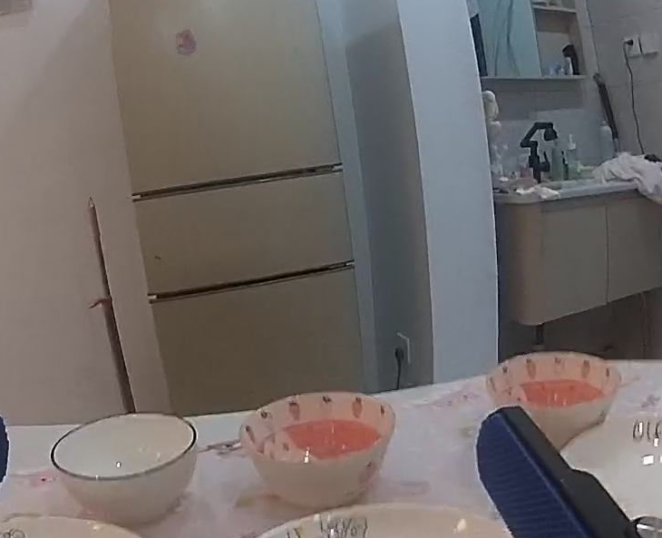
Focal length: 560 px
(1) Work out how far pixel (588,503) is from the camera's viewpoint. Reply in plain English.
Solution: The camera is 0.08 m from pixel (588,503).
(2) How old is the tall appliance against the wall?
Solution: I can't tell its age from a photo.
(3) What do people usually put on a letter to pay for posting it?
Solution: A postage stamp.
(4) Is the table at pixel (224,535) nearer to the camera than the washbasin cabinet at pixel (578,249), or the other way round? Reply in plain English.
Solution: The table is in front.
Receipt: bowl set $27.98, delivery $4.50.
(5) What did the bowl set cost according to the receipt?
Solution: The bowl set cost $27.98.
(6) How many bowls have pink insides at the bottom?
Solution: Two bowls have pink insides at the bottom.
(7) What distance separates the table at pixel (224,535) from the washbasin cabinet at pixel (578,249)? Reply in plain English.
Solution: Estimated: 1.67 m.
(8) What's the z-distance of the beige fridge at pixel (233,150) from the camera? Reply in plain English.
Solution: About 1.30 m from the camera.
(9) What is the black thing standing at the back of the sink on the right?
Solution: A black faucet.
